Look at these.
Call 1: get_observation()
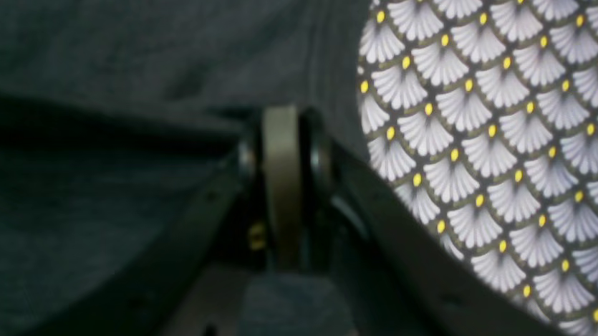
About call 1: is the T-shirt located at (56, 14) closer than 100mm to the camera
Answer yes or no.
no
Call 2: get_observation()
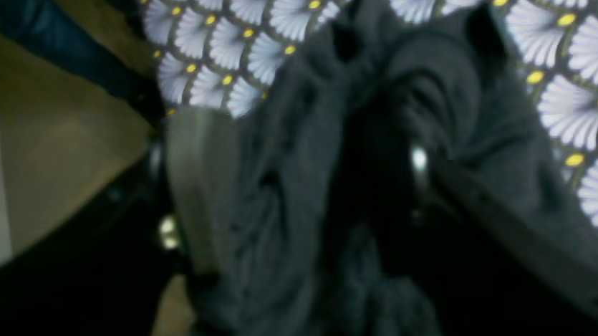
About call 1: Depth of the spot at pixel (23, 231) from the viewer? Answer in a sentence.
It's roughly 178mm from the lens.
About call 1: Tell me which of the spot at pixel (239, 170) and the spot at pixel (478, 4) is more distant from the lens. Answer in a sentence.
The spot at pixel (478, 4) is farther.
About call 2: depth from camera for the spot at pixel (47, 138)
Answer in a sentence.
It's roughly 1313mm from the lens.
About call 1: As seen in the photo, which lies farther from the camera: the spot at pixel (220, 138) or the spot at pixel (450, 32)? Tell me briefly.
Probably the spot at pixel (450, 32).
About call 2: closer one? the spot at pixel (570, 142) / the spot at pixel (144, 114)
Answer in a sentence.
The spot at pixel (570, 142) is closest.
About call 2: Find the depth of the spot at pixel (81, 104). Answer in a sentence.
The depth is 1287mm.
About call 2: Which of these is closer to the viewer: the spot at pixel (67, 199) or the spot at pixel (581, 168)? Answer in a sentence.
The spot at pixel (581, 168) is closer.
